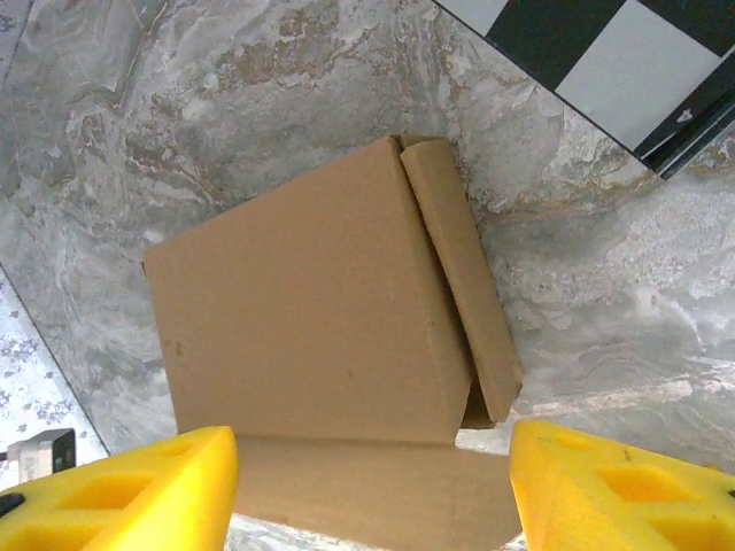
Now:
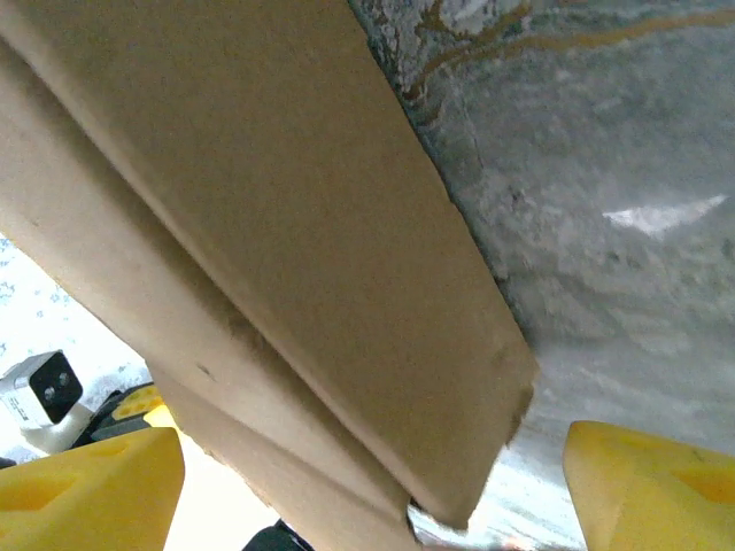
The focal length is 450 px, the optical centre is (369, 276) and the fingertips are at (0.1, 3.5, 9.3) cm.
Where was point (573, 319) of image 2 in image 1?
[529, 320]
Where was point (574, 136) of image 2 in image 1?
[526, 243]
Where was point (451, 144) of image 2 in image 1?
[486, 247]
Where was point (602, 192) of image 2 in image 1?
[536, 262]
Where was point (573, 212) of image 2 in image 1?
[527, 270]
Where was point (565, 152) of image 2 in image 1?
[524, 248]
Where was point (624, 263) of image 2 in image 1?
[545, 288]
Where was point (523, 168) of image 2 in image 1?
[510, 254]
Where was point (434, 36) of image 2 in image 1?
[484, 212]
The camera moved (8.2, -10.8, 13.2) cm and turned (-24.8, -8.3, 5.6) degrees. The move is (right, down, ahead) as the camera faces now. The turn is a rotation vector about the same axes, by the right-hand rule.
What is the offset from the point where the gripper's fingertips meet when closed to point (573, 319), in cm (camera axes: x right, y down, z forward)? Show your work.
Same point in image 1: (529, 320)
Lens distortion: small
With the camera's turn undone = (529, 320) rotated by (24.8, 8.3, -5.6) degrees = (615, 93)
Disparity in y = 93 - 319 = -226 px
Pixels from centre = 93 - 276 = -183 px
Depth = (focal length * move down - pixels from centre * move ahead) / disparity = (450 * (-10.8) - (-183) * 13.2) / (-226) = (-4860 - (-2415.6)) / (-226) = -2444.4 / (-226) = 10.8 cm
Right of the camera = (x - centre x) * depth / focal length = (573 - 369) * 10.8 / 450 = 4.9 cm
Down from the camera = (y - centre y) * depth / focal length = (319 - 276) * 10.8 / 450 = 1.0 cm
From the fingertips = (right, down, depth) - fingertips = (4.9, 1.0, 10.8) - (0.1, 3.5, 9.3) = (4.8, -2.5, 1.5) cm
Between the fingers? no
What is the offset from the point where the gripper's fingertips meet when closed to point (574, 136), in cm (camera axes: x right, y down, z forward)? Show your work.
Same point in image 1: (526, 243)
Lens distortion: small
With the camera's turn undone = (526, 243) rotated by (24.8, 8.3, -5.6) degrees = (620, -8)
Disparity in y = -8 - 136 = -144 px
Pixels from centre = -8 - 276 = -284 px
Depth = (focal length * move down - pixels from centre * move ahead) / disparity = (450 * (-10.8) - (-284) * 13.2) / (-144) = (-4860 - (-3748.8)) / (-144) = -1111.2 / (-144) = 7.7 cm
Right of the camera = (x - centre x) * depth / focal length = (574 - 369) * 7.7 / 450 = 3.5 cm
Down from the camera = (y - centre y) * depth / focal length = (136 - 276) * 7.7 / 450 = -2.4 cm
From the fingertips = (right, down, depth) - fingertips = (3.5, -2.4, 7.7) - (0.1, 3.5, 9.3) = (3.4, -5.9, -1.6) cm
Between the fingers? no
